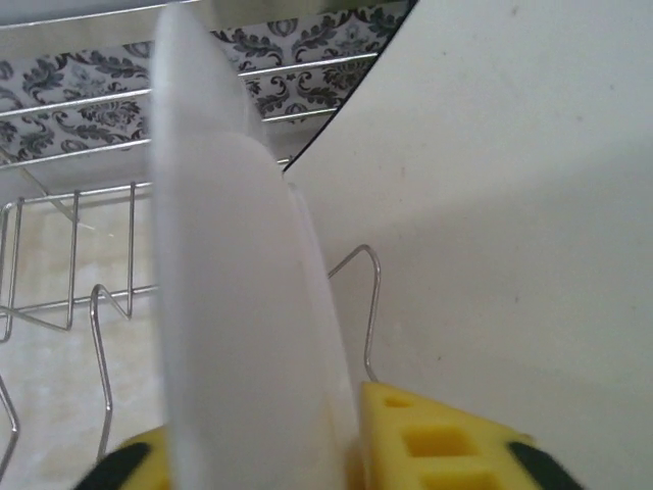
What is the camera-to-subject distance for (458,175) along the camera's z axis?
0.12 metres

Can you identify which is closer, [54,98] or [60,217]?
[54,98]

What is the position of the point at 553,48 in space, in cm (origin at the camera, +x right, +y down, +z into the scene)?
(5.1, -4.5, 8.9)

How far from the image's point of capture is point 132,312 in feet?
0.73

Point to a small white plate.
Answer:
[239,306]

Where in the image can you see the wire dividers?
(96, 307)

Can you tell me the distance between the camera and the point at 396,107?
0.14 m

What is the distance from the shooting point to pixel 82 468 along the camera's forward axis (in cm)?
19.9

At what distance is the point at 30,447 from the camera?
203 mm

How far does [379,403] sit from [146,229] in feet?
0.67

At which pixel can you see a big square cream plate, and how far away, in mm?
(510, 205), 103 mm

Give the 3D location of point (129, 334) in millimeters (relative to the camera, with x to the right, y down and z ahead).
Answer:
(-109, 47, 221)

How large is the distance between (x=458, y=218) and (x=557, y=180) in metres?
0.03

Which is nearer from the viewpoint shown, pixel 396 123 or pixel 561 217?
pixel 561 217

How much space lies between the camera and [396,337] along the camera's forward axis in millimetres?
142

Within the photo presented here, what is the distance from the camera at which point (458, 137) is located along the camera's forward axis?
0.12 metres

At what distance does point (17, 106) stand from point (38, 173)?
0.05m

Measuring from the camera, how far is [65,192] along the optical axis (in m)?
0.23

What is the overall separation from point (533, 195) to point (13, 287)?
10.61 inches

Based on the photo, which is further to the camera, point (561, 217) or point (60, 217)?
point (60, 217)
